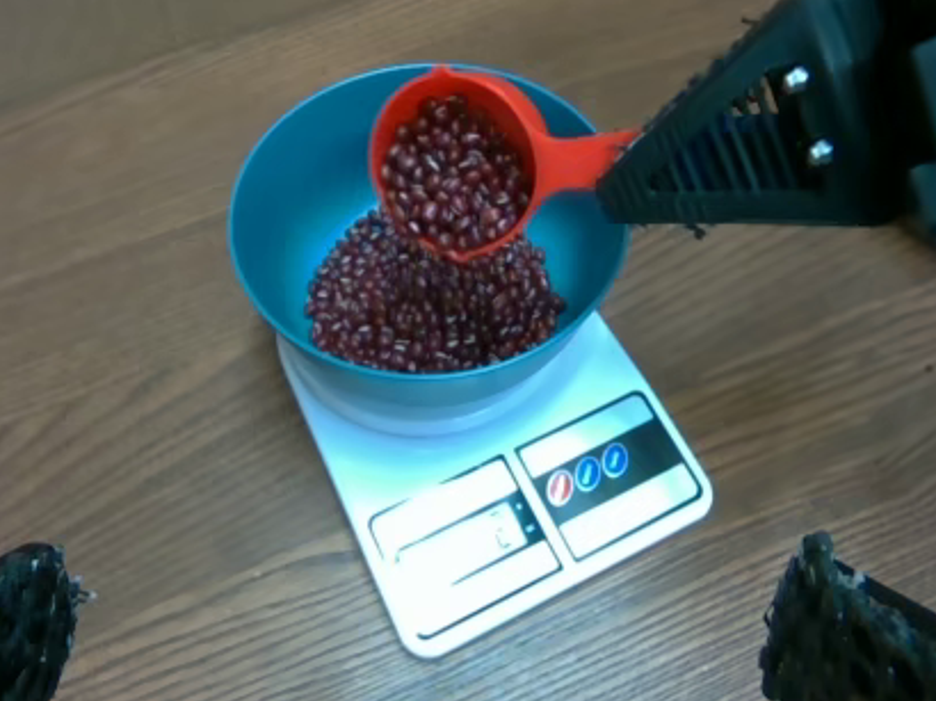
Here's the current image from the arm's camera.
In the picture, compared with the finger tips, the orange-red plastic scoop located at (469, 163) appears higher.
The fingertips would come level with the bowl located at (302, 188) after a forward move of 277 mm.
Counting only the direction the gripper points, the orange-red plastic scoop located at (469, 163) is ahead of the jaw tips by 186 mm.
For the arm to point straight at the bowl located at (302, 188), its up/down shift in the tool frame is 25 mm down.
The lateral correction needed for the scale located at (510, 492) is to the right.
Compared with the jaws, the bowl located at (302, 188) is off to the left.
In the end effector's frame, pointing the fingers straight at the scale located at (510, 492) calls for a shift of 34 mm to the right and 138 mm down.
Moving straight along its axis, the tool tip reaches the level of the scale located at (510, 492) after 192 mm.
